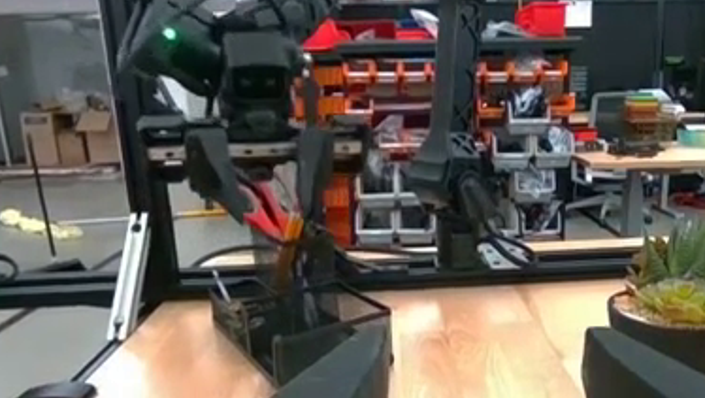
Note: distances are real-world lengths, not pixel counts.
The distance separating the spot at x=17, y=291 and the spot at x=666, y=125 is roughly 2663 mm.
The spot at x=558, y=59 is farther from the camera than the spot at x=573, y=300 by 1619 mm.
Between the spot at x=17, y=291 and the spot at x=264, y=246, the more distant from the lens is the spot at x=17, y=291.
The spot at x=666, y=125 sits 2656 mm from the camera.
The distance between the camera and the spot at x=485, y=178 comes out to 730 mm.
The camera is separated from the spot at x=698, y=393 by 69 mm.
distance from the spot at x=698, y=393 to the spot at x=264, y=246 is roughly 593 mm
